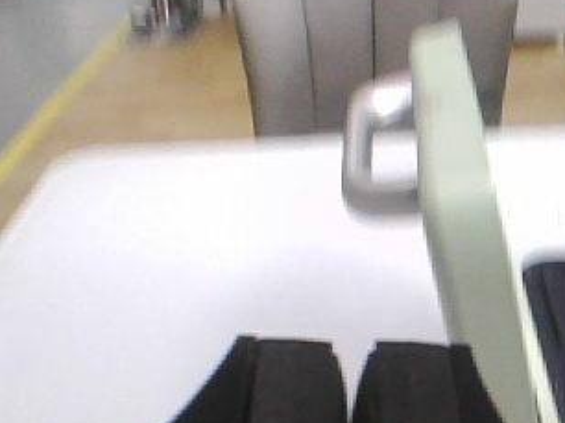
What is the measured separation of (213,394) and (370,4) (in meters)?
1.623

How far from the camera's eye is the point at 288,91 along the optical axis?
65.47 inches

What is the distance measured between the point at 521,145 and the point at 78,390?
523 millimetres

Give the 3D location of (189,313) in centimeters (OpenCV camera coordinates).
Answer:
(-7.4, 8.1, 73.4)

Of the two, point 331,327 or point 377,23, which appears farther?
point 377,23

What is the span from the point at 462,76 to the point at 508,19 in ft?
3.645

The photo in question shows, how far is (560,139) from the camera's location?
94.5 centimetres

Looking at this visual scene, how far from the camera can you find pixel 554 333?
1.879 feet

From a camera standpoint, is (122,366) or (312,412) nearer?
(312,412)

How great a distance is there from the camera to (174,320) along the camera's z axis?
72.8 cm

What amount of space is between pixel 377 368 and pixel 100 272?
0.719 metres

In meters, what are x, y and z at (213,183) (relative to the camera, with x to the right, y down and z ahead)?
(-0.071, -0.028, 0.935)

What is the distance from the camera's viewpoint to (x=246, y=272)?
2.559 ft

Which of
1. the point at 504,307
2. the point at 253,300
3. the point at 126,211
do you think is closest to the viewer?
the point at 504,307

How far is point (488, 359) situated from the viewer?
1.231 feet

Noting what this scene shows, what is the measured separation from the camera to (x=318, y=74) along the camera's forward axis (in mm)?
1694

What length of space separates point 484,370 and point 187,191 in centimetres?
58.1

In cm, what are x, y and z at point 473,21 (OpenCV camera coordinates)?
(33.2, -33.1, 155.3)

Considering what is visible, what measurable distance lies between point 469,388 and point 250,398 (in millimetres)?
25

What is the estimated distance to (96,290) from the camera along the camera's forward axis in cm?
77.6

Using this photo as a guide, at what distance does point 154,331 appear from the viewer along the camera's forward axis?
716 mm

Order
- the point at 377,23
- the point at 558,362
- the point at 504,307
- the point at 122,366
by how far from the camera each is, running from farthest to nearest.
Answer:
the point at 377,23 → the point at 122,366 → the point at 558,362 → the point at 504,307

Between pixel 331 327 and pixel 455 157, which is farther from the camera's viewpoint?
pixel 331 327
